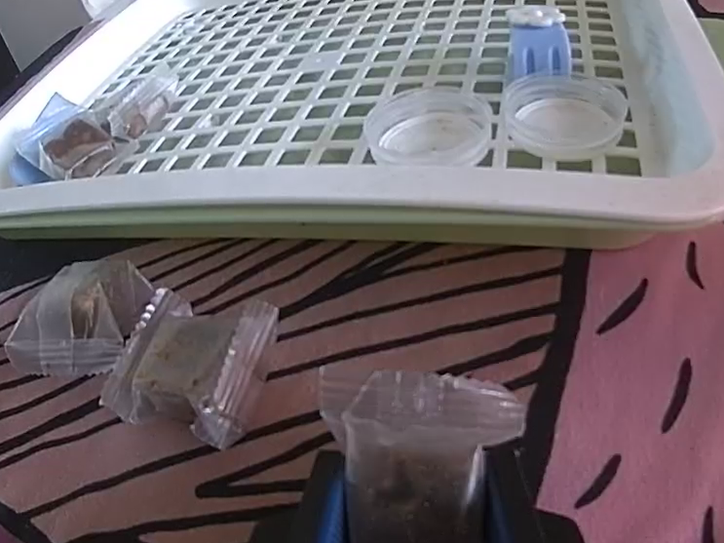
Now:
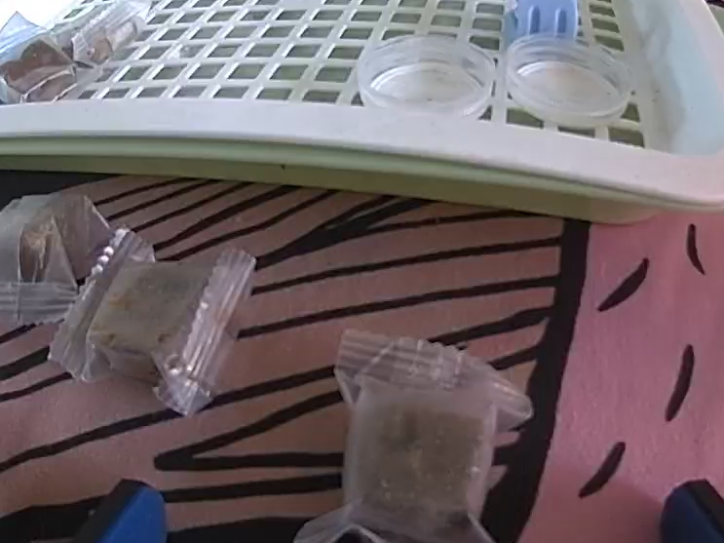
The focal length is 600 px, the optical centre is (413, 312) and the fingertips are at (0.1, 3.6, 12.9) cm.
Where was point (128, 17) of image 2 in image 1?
[158, 92]
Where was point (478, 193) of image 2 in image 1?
[480, 233]
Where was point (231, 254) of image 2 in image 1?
[255, 306]
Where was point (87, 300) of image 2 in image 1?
[132, 353]
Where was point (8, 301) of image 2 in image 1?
[63, 356]
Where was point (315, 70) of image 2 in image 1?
[331, 130]
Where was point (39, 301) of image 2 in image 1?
[91, 355]
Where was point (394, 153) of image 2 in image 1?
[398, 205]
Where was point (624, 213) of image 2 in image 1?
[620, 238]
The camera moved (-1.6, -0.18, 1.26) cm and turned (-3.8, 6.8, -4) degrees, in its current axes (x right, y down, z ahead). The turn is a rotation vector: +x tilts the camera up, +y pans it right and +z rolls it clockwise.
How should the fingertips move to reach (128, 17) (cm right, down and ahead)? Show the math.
In image 1: (158, 92)
Lens distortion: too large to triangulate
Estimated depth ≈ 18.7 cm
Right of the camera ≈ -10.7 cm
Down from the camera ≈ -11.1 cm
Offset = (right, down, depth) - fingertips = (-10.7, -11.1, 18.7) - (0.1, 3.6, 12.9) = (-10.8, -14.7, 5.8) cm
If I closed now, would that point be between the fingertips? no
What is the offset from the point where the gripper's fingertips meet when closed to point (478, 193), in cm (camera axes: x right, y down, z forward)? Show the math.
In image 1: (480, 233)
Lens distortion: small
Corrected for the turn = (480, 233) rotated by (3.8, -6.8, 4) degrees = (416, 195)
Disparity in x = 416 - 478 = -62 px
Pixels from centre = 416 - 413 = 3 px
Depth = (focal length × move right - pixels from centre × move ahead) / disparity = (600 × (-1.6) - 3 × 1.26) / (-62) = (-960 - 3.78) / (-62) = -963.78 / (-62) = 15.5 cm
Right of the camera = (x - centre x) × depth / focal length = (478 - 413) × 15.5 / 600 = 1.7 cm
Down from the camera = (y - centre y) × depth / focal length = (193 - 312) × 15.5 / 600 = -3.1 cm
Offset = (right, down, depth) - fingertips = (1.7, -3.1, 15.5) - (0.1, 3.6, 12.9) = (1.6, -6.7, 2.6) cm
If I closed now, would that point be between the fingertips? no
